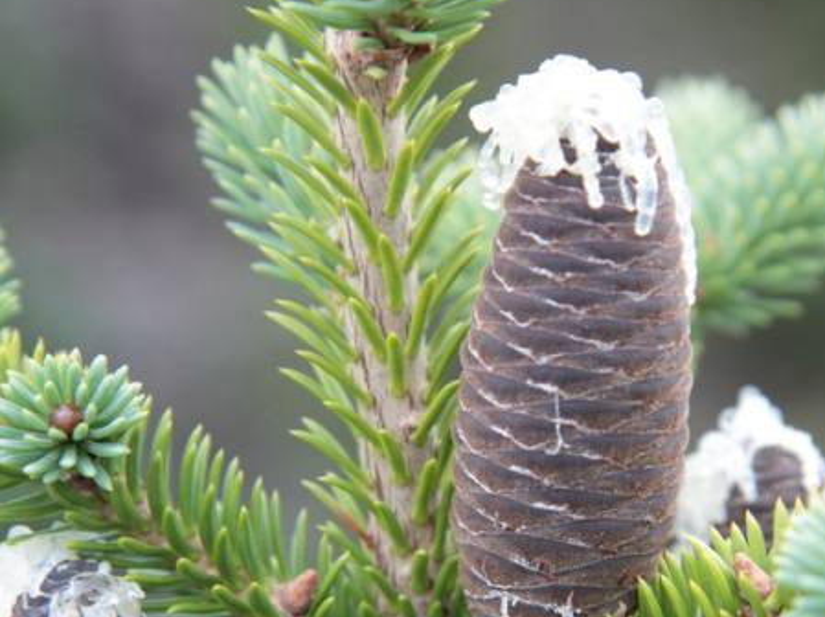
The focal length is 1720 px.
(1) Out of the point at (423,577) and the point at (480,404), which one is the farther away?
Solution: the point at (423,577)
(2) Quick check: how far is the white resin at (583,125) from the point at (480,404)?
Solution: 0.034 m
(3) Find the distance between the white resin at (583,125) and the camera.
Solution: 0.194 m
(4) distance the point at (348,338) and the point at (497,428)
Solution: 0.041 m
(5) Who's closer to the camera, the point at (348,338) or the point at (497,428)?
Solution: the point at (497,428)
